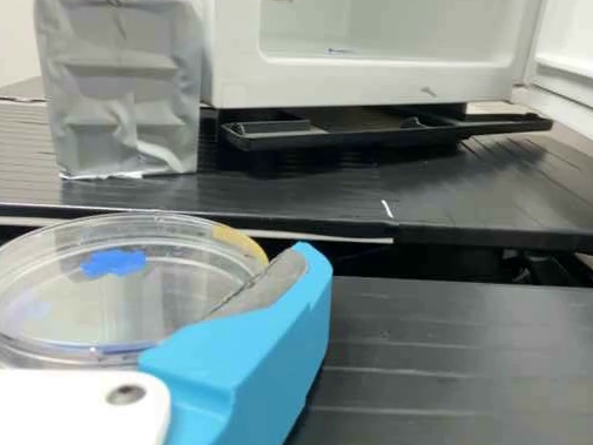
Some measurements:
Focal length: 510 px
Can you tell how much farther the camera is from the surface at (372, 29) than from the surface at (254, 8)?
a: 639 millimeters
b: 314 millimeters
c: 1302 millimeters
b
what depth is the surface at (218, 11) at
a: 604 millimeters
b: 332 millimeters
c: 100 millimeters
d: 183 millimeters
b
is the surface at (41, 11) further away than 420 millimeters from cam
a: No
b: Yes
a
Work out how far the surface at (546, 444) is from the camera's viewpoint.
a: 141 millimeters
b: 76 millimeters
c: 41 millimeters
a
So is the surface at (56, 24) further from the camera than 100 millimeters, would you say?
a: Yes
b: No
a
